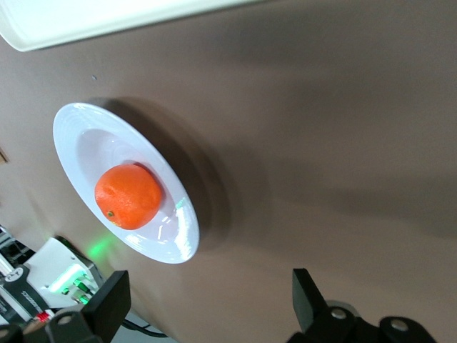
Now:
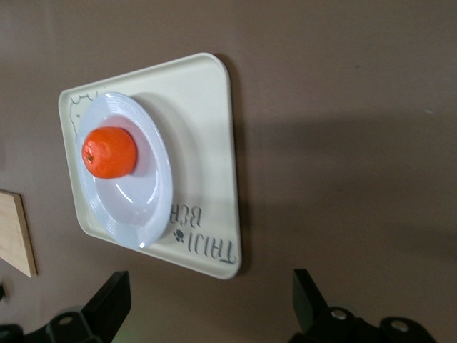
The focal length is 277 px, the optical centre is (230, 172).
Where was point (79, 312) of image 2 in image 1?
on the gripper
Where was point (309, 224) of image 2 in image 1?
out of view
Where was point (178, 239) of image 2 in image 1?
out of view
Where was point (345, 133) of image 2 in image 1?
out of view
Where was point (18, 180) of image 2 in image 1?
out of view
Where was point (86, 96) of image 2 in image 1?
out of view
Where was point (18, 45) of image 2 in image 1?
out of view
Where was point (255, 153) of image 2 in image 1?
out of view
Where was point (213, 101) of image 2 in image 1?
out of view
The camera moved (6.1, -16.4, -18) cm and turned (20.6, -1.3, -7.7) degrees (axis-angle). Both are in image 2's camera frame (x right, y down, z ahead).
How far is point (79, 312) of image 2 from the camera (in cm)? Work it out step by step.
In image 1: it moves with the camera, so can't triangulate
Depth ≈ 10.8 cm
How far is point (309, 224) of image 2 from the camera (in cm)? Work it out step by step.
In image 1: out of view, so can't triangulate
Depth ≈ 27.5 cm
